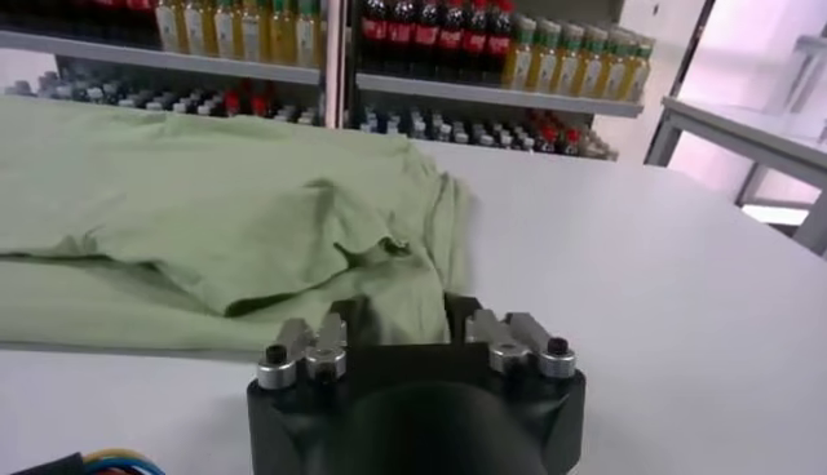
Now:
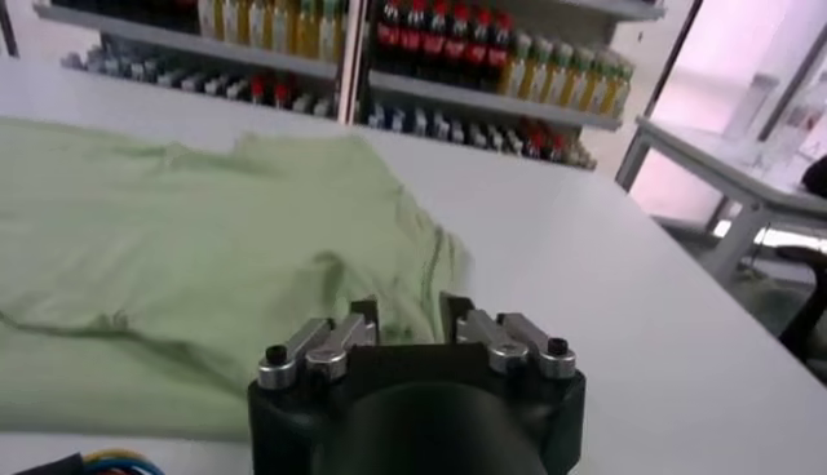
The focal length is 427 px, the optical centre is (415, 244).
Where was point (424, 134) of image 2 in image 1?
[423, 138]
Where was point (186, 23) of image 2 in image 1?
[145, 36]
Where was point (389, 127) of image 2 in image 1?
[384, 132]
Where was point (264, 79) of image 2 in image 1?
[239, 93]
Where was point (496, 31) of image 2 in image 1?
[496, 16]
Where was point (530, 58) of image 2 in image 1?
[536, 43]
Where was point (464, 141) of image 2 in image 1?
[468, 141]
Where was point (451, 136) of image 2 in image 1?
[454, 137]
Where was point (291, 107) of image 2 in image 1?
[272, 118]
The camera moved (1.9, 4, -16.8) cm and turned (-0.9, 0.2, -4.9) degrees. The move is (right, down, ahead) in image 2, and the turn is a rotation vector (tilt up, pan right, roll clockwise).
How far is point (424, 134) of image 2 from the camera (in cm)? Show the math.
Same point in image 1: (423, 138)
Lens distortion: small
Corrected for the turn = (423, 138) rotated by (0.9, -0.2, 4.9) degrees = (431, 132)
Disparity in x = 431 - 424 = 7 px, too small to triangulate
Depth ≈ 149.9 cm
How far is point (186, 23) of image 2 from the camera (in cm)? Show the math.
Same point in image 1: (145, 36)
Lens distortion: small
Corrected for the turn = (145, 36) rotated by (0.9, -0.2, 4.9) degrees = (160, 4)
Disparity in x = 160 - 186 = -26 px
Pixels from centre = 160 - 415 = -255 px
Depth = (focal length × move right - pixels from centre × move ahead) / disparity = (427 × 1.9 - (-255) × (-16.8)) / (-26) = (811.3 - 4284) / (-26) = -3472.7 / (-26) = 133.6 cm
